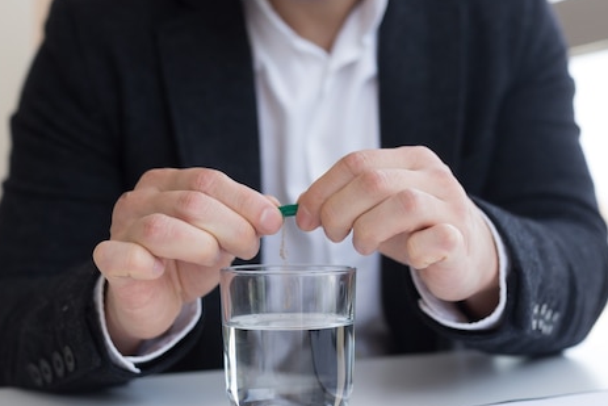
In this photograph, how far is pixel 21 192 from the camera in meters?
1.08

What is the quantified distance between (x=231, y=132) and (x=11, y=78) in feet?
2.03

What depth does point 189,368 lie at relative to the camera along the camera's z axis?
1170 mm

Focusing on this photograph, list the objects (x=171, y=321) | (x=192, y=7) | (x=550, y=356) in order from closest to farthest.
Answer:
(x=171, y=321) → (x=550, y=356) → (x=192, y=7)

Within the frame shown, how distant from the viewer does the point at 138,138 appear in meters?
1.14

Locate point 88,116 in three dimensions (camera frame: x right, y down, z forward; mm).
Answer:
(-270, -109, 1134)

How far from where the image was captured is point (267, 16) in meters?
1.16

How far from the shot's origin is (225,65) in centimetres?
113

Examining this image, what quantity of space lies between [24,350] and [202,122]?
1.22ft

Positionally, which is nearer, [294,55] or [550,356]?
[550,356]

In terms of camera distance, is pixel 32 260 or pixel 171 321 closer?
pixel 171 321

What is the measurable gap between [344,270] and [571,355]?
49cm

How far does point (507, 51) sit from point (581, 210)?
0.26 meters

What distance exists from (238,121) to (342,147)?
5.7 inches

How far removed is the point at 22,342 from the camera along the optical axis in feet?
2.85

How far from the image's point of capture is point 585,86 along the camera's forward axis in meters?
1.58

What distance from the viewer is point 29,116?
113 cm

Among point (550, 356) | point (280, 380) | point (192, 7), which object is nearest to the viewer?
point (280, 380)

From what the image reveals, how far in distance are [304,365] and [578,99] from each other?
0.74 metres

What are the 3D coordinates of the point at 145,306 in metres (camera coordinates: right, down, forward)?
(-0.13, 0.08, 0.74)

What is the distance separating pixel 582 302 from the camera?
0.91 metres

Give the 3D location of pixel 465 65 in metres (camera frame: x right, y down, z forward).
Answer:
(0.21, -0.18, 1.16)

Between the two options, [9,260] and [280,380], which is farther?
[9,260]
